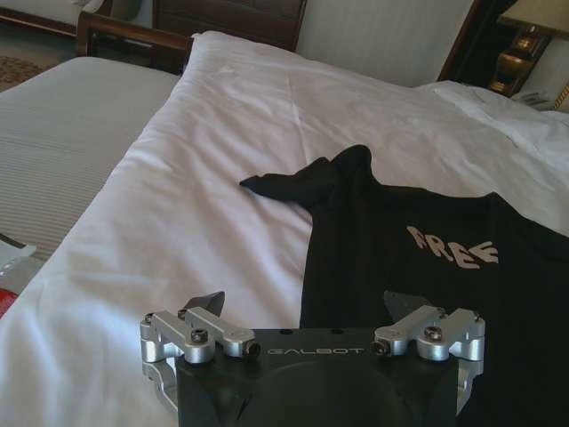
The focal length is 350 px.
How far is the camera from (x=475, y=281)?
45.4 centimetres

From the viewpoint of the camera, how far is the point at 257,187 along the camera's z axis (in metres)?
0.506

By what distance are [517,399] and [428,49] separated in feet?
12.435

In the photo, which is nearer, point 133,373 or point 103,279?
point 133,373

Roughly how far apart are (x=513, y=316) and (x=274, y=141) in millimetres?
468

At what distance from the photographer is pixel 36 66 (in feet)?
7.611

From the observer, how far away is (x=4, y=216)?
0.586 m

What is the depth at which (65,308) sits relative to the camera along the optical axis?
0.291 meters

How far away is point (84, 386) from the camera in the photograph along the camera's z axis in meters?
0.247

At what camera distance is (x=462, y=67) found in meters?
3.359

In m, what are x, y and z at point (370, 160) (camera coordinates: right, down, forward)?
(0.138, -0.096, 0.574)

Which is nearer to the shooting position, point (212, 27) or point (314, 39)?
point (212, 27)

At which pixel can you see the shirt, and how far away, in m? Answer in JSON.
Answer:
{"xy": [427, 268], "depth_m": 0.446}

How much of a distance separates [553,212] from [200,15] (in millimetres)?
2770

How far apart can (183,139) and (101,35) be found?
1238mm

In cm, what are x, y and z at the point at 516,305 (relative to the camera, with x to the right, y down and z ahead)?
(27.7, 10.5, 42.0)

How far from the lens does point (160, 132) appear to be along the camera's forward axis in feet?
1.981

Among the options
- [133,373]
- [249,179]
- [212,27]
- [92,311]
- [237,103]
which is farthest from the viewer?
[212,27]
